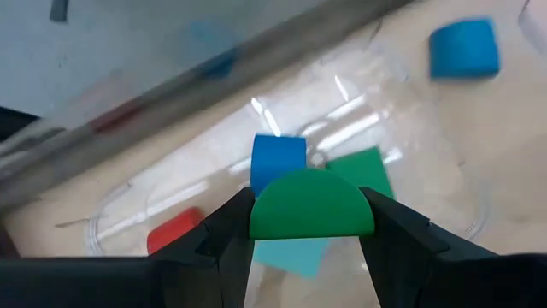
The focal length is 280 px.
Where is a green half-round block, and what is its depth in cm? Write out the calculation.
Position in the image: (310, 205)
Opposite edges: (253, 205), (366, 201)
Size in the image = √((366 − 253)² + (205 − 201)²) = 113 px
Real size ≈ 3.4 cm
Distance = focal length × real size ÷ size in the image = 280 × 3.4 ÷ 113 = 8.4 cm
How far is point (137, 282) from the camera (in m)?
0.036
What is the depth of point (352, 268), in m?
0.171
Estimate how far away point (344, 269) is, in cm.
17.1
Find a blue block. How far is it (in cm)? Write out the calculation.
Position in the image: (464, 55)
Opposite edges: (461, 21), (465, 78)
Size in the image = √((465 − 461)² + (78 − 21)²) = 57 px
Real size ≈ 3.4 cm
Distance = focal length × real size ÷ size in the image = 280 × 3.4 ÷ 57 = 16.7 cm
